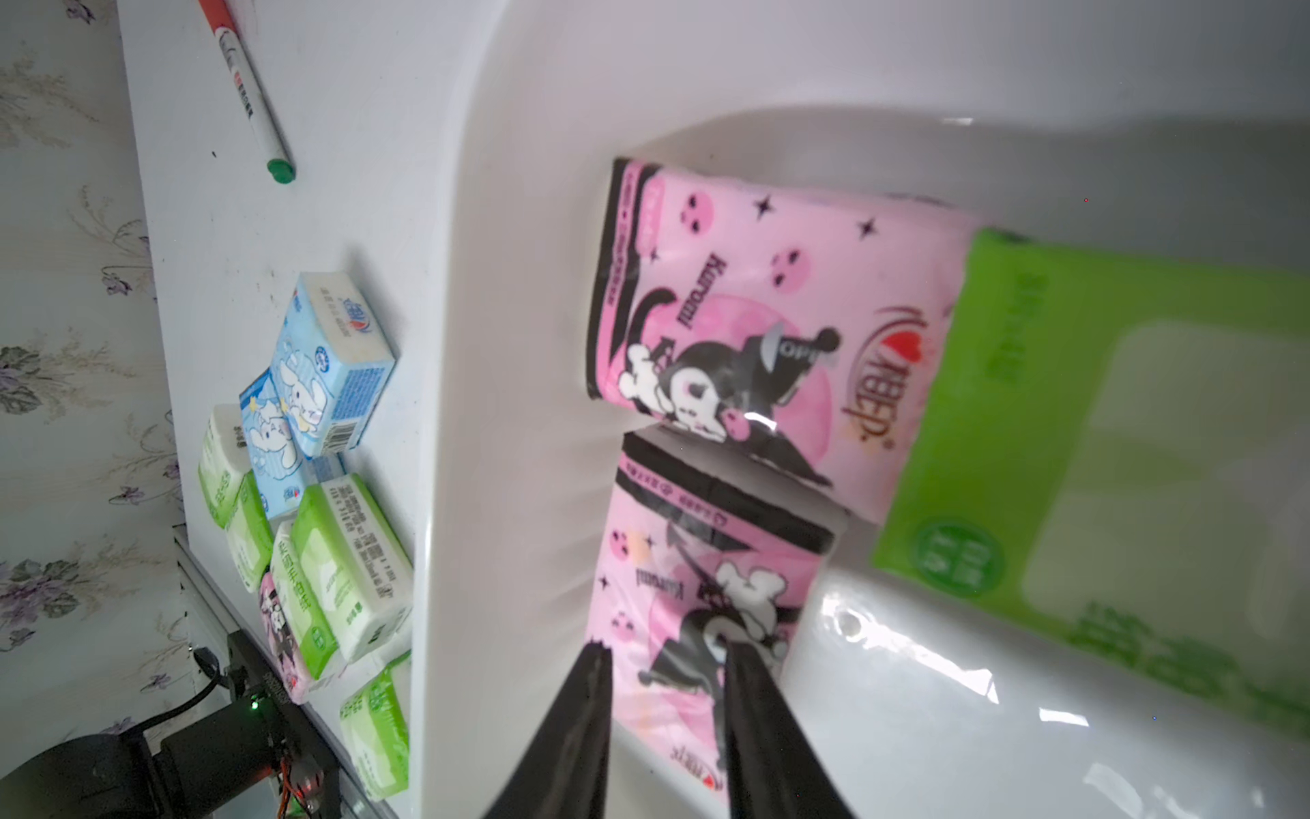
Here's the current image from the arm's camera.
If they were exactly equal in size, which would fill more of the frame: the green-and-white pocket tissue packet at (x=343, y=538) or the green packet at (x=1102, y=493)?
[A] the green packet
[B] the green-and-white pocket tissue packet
[A]
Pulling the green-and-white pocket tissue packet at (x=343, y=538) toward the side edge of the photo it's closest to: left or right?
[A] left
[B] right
[A]
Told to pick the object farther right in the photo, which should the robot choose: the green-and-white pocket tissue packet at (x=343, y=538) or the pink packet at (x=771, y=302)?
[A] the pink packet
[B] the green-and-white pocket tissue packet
[A]
